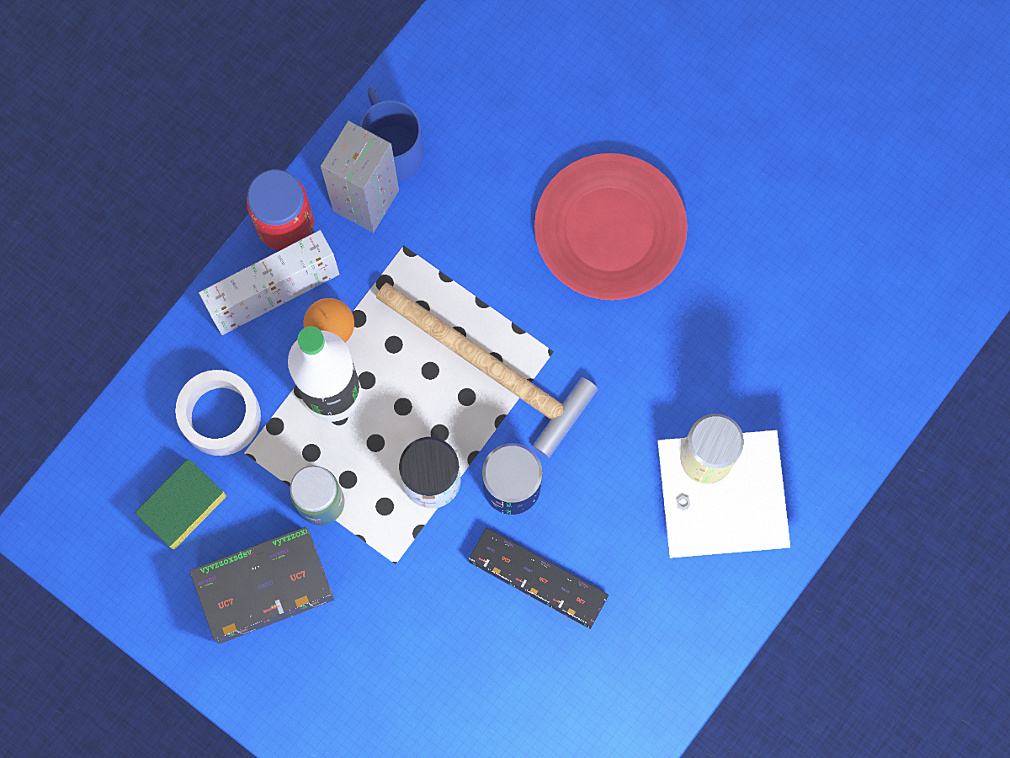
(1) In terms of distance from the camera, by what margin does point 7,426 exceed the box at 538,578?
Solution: Point 7,426 sits 1.0 meters further back.
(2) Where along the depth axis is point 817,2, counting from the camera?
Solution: Depth: 2.8 meters.
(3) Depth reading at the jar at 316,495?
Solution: Close to 2.5 meters.
